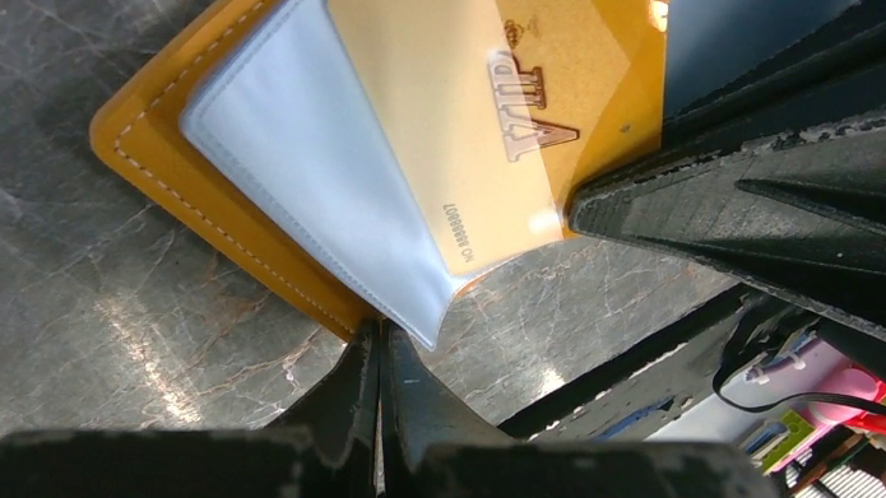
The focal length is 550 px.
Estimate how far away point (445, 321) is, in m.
0.17
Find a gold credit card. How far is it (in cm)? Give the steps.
Location: (504, 45)
Edge pixels: (388, 138), (666, 10)
Span in the image = sqrt((666 - 388)^2 + (138 - 10)^2) = 306 px
Real span: about 5.4 cm
Distance from the camera = focal length * real span / span in the image = 550 * 5.4 / 306 = 9.7 cm
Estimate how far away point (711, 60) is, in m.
0.12
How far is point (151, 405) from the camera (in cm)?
13.1
